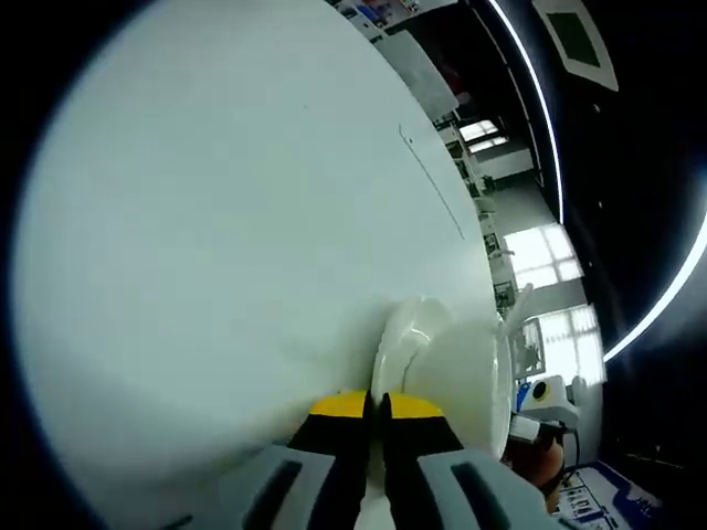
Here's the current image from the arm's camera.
### How far back from the lens is pixel 471,287 (mm)? A rough figure will do. Format: JSON
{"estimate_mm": 437}

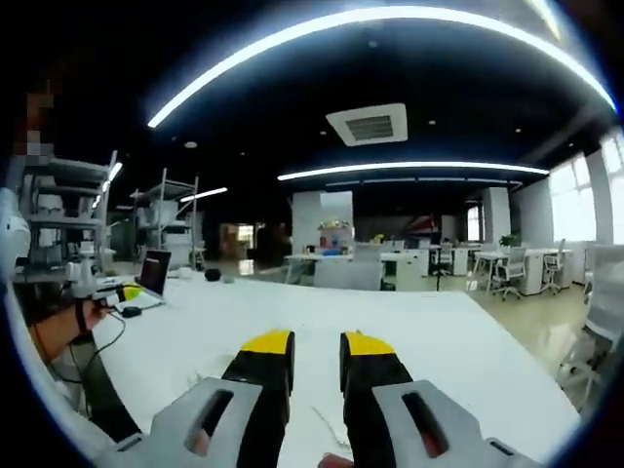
### How far back from the lens is pixel 334,134 (mm)? A rough figure will do. Format: JSON
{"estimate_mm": 2792}

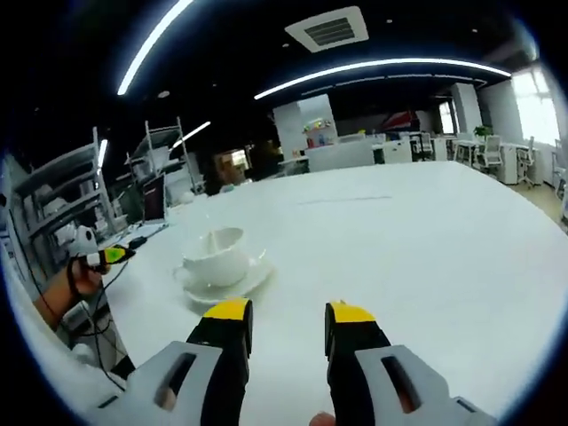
### How far back from the lens is pixel 443,173 (mm)? A rough figure will do. Format: JSON
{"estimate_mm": 534}

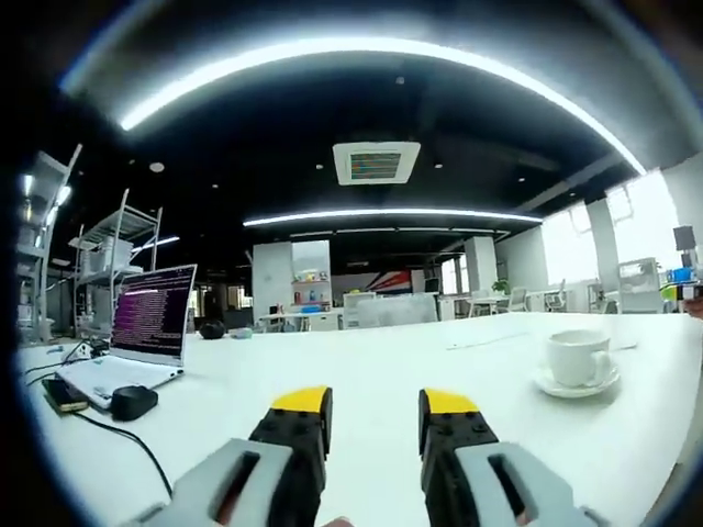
### How far back from the lens is pixel 246,259 (mm)? A rough figure will do. Format: JSON
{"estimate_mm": 5134}

